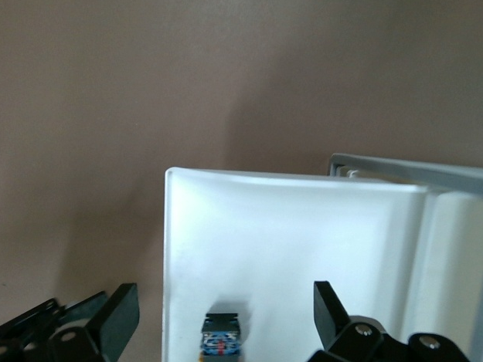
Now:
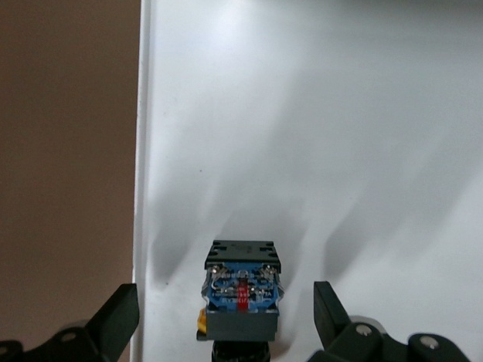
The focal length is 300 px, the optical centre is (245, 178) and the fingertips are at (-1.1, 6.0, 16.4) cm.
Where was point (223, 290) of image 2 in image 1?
[211, 345]
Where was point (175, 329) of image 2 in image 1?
out of view
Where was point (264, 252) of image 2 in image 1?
[232, 322]
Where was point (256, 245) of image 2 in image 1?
[228, 317]
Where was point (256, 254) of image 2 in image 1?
[227, 324]
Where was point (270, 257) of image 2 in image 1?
[234, 326]
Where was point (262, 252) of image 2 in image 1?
[231, 322]
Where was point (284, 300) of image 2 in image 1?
[242, 348]
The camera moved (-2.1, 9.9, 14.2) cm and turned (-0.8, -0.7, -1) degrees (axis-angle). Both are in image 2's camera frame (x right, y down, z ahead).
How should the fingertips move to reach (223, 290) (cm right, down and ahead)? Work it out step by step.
Match in image 1: (211, 345)
Lens distortion: small
Without the rotation = (211, 345) rotated by (0.8, 0.7, 1) degrees = (212, 339)
Shift in y = 339 - 290 = 49 px
Pixels from centre = 339 - 178 = 161 px
Depth = (focal length * move down - pixels from centre * move ahead) / shift = (300 * 9.9 - 161 * 14.2) / 49 = (2970 - 2286.2) / 49 = 683.8 / 49 = 14.0 cm
Right of the camera = (x - centre x) * depth / focal length = (223 - 245) * 14.0 / 300 = -1.0 cm
Down from the camera = (y - centre y) * depth / focal length = (290 - 178) * 14.0 / 300 = 5.2 cm
Offset = (right, down, depth) - fingertips = (-1.0, 5.2, 14.0) - (-1.1, 6.0, 16.4) = (0.1, -0.8, -2.4) cm
Between the fingers? maybe
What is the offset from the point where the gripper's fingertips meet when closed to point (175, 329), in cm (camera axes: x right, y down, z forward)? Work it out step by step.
Match in image 1: out of view, so can't triangulate
Depth by eye ~ 17.2 cm
Right of the camera ~ -4.1 cm
Down from the camera ~ 8.8 cm
Offset = (right, down, depth) - fingertips = (-4.1, 8.8, 17.2) - (-1.1, 6.0, 16.4) = (-3.0, 2.8, 0.8) cm
Between the fingers? no
